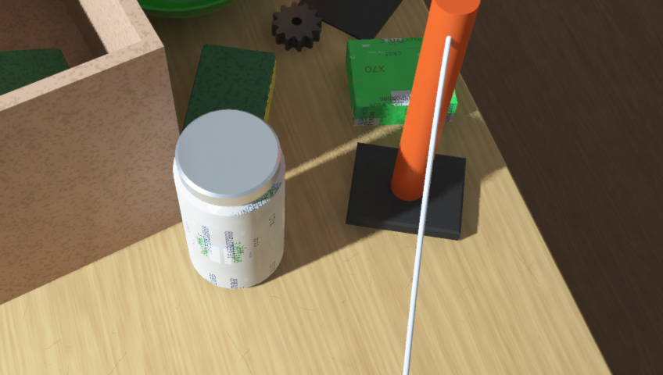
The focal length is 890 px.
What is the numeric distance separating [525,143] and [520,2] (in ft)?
1.023

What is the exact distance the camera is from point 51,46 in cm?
79.9

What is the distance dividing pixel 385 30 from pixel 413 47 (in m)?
0.057

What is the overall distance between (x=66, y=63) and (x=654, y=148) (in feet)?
3.571

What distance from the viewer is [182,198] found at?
23.43 inches

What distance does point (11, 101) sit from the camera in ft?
1.670

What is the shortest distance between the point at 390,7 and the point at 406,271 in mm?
272

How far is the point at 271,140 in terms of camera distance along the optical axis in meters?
0.591

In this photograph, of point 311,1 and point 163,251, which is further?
point 311,1

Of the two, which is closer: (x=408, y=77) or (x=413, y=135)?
(x=413, y=135)

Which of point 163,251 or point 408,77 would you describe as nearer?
point 163,251

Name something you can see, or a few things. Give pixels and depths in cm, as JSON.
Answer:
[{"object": "box", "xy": [383, 80], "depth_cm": 76.5}, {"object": "gear", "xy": [296, 26], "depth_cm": 80.8}, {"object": "jar", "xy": [231, 197], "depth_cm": 57.0}]

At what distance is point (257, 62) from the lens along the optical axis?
0.761 m

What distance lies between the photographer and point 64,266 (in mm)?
682

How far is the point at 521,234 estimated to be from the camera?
2.405 feet

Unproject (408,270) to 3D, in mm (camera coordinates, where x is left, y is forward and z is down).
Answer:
(-62, 712, 67)

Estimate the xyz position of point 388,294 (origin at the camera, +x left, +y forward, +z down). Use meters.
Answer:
(-0.045, 0.700, 0.085)

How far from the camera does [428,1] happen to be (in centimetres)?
164.5
